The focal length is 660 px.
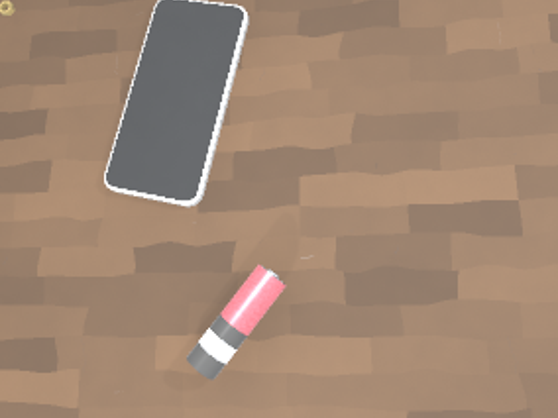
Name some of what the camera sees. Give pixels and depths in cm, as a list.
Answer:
- battery [236,322]: 38.5 cm
- phone [177,101]: 43.4 cm

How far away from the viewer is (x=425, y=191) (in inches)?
15.83

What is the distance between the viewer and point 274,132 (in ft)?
1.400

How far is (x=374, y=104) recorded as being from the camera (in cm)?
41.9

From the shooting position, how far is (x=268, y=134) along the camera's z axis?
1.401ft

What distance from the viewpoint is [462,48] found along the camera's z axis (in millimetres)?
416

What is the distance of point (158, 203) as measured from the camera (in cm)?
43.1

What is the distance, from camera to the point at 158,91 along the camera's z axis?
0.438m
